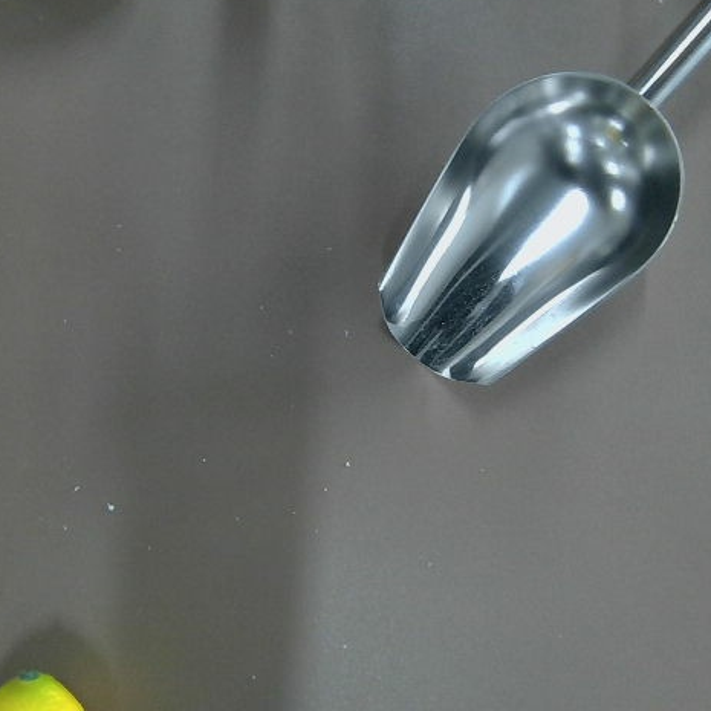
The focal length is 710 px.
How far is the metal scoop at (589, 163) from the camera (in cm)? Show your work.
Real size ≈ 9.0 cm
Endpoints: (495, 101), (674, 220)
Size in pixels = √((674 - 495)² + (220 - 101)²) = 215 px
Distance from the camera = focal length × real size / size in pixels = 710 × 9.0 / 215 = 29.7 cm
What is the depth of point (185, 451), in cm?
34.4
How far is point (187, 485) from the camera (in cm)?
34.4
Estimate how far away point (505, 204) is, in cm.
31.3
